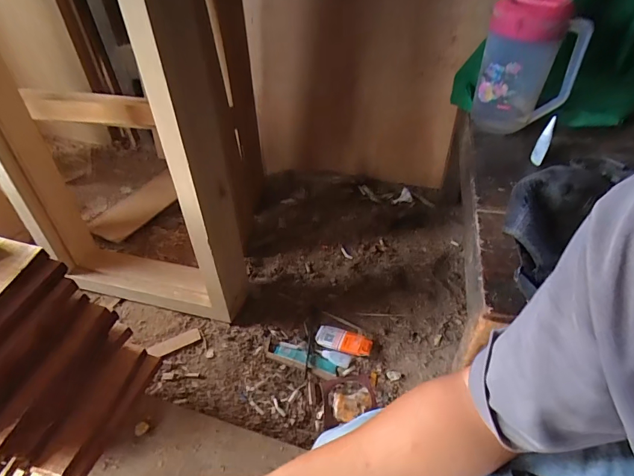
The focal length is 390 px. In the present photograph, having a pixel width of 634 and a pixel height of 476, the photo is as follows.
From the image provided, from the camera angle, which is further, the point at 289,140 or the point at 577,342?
the point at 289,140

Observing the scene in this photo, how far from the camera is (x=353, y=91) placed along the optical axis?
3.508 feet

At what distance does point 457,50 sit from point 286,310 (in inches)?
34.29

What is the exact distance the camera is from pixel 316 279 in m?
1.022

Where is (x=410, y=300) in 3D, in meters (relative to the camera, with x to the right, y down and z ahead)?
(0.231, 0.155, 0.967)

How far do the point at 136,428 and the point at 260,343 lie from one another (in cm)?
28.5

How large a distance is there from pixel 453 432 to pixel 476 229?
360 millimetres

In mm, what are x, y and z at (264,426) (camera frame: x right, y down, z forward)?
(-103, 369, 770)

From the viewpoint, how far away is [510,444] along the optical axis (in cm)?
35.8

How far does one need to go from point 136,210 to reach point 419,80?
3.026 ft

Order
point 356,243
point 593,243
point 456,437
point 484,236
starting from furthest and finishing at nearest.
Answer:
point 356,243 > point 484,236 > point 456,437 > point 593,243

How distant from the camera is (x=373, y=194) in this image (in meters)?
1.237

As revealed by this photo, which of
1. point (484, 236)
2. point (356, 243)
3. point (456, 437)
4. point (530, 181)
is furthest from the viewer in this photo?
point (356, 243)

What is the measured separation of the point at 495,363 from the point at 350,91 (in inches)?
34.38

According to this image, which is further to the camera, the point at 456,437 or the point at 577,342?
the point at 456,437

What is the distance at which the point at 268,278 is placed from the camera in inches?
39.79

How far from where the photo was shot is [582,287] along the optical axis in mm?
257

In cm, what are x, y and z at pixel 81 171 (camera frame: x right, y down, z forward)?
(-82.4, -23.3, 137.2)

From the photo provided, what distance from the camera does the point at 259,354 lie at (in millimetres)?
871

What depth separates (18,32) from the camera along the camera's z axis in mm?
1165

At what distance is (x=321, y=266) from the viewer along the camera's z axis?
1.058 m

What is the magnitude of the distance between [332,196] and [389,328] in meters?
0.504

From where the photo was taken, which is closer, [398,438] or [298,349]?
[398,438]
